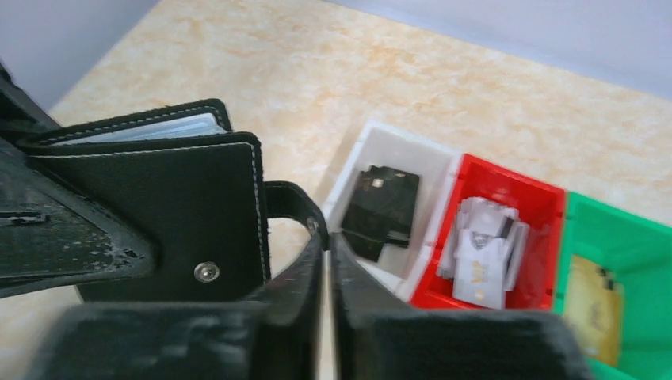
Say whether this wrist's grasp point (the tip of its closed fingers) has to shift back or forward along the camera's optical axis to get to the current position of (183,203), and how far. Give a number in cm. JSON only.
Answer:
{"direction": "back", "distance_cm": 3.0}

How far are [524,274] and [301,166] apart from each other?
0.303 m

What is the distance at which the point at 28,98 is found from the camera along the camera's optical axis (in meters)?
0.130

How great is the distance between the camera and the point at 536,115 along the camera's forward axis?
52.8 centimetres

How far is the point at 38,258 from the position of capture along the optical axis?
0.350 feet

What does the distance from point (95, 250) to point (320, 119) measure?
42.5 centimetres

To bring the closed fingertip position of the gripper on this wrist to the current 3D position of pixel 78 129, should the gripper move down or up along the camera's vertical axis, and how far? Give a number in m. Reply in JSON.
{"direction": "up", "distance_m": 0.043}

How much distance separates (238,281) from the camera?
0.134 m

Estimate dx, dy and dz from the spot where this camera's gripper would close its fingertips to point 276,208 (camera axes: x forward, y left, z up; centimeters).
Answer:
(1.0, 2.3, 1.3)

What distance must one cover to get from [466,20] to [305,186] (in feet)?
1.340

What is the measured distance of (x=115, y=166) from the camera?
0.109 metres

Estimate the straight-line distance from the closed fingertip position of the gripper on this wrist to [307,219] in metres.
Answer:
0.012

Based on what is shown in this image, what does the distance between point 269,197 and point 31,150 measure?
83mm

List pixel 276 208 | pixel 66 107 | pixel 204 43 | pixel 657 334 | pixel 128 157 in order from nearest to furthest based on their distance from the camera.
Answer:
1. pixel 128 157
2. pixel 276 208
3. pixel 657 334
4. pixel 66 107
5. pixel 204 43

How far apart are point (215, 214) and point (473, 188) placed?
1.222ft

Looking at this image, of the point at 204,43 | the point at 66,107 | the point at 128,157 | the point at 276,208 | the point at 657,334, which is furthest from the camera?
the point at 204,43

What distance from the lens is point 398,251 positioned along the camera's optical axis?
421 mm

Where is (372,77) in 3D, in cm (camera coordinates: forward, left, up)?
(55.4, -5.9, 18.6)

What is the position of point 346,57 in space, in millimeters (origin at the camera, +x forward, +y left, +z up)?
(573, -17, 226)

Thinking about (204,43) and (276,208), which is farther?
(204,43)

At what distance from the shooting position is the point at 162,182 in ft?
0.376

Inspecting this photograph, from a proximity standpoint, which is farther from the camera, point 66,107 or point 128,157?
point 66,107

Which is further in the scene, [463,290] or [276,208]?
[463,290]

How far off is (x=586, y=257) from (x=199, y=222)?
477 millimetres

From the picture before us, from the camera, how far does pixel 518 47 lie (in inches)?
23.02

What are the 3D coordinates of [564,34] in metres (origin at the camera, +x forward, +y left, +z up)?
(0.542, -0.365, 0.253)

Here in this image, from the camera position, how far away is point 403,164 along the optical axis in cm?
44.5
